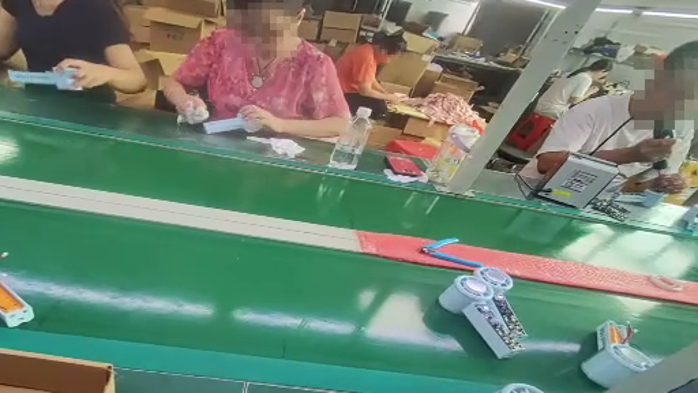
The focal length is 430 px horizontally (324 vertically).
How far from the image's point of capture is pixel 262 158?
1.08 m

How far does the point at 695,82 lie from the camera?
161.0 cm

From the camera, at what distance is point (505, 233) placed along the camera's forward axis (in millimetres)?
1457

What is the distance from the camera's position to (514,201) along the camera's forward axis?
1.16m

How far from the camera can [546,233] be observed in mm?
1349

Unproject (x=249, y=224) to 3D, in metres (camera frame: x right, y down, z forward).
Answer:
(-0.170, 0.063, 0.716)

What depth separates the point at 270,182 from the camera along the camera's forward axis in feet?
4.59

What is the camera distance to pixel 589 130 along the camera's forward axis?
1.57m

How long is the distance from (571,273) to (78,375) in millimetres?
867

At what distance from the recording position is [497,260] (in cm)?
83.0

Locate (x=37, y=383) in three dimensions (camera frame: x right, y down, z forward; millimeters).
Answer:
(-272, 214, 310)

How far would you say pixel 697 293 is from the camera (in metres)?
0.95

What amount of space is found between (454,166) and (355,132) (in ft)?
0.90

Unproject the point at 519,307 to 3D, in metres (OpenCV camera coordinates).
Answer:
(0.311, 0.274, 0.805)
